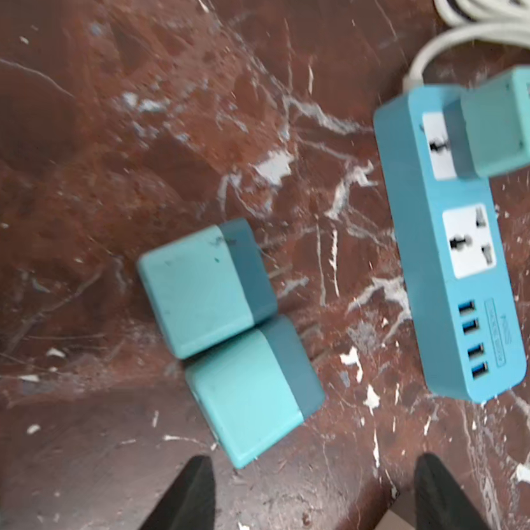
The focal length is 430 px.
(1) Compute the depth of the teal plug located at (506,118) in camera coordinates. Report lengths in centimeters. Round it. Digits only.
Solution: 20
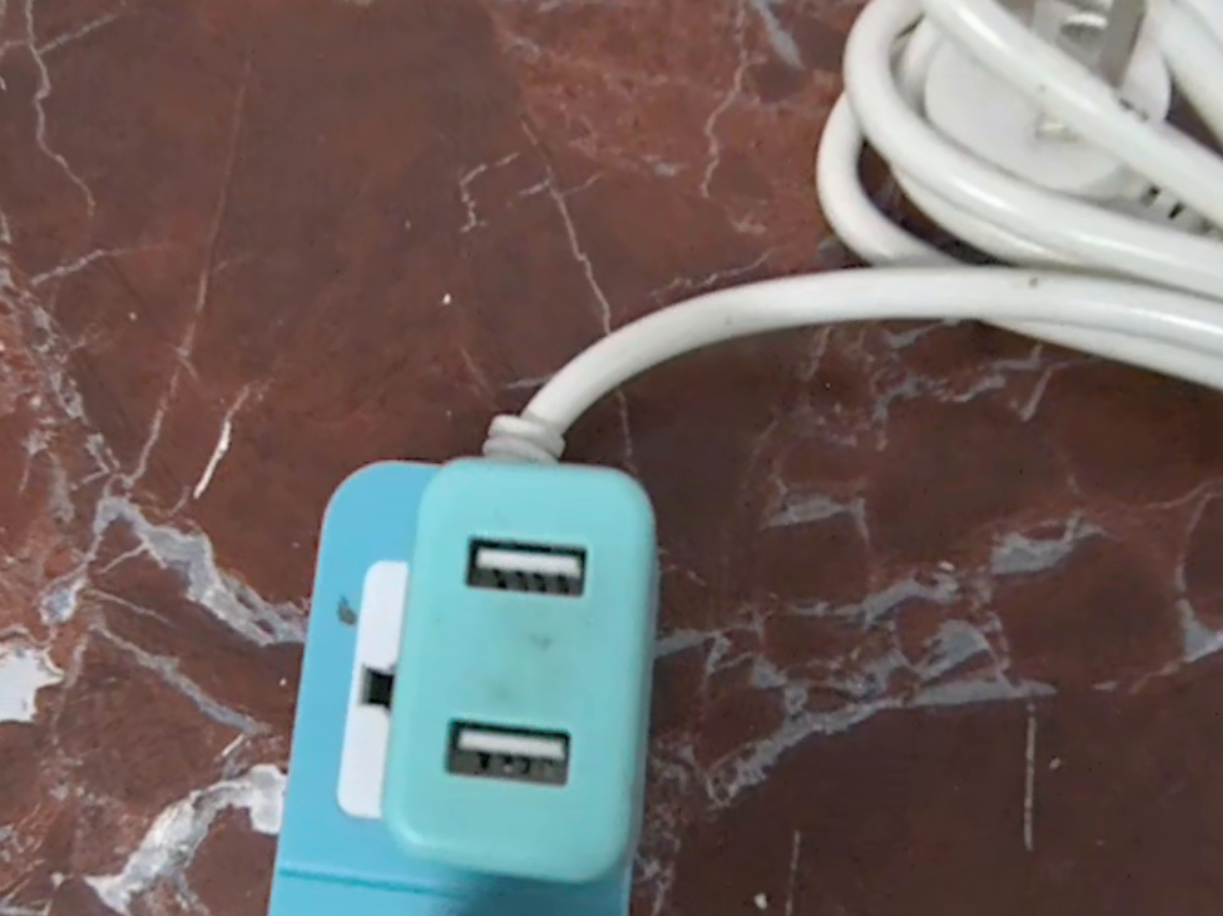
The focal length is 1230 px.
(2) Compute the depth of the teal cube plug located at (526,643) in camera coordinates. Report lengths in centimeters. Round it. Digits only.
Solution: 13
